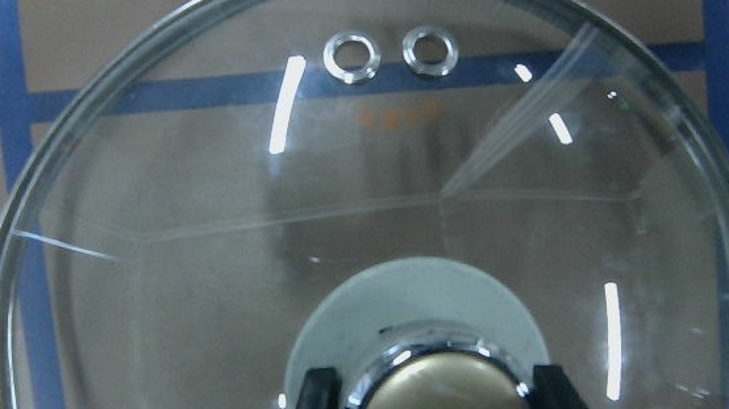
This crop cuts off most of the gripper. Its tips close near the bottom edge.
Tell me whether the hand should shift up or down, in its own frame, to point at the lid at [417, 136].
up

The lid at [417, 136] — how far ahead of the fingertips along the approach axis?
about 2 in

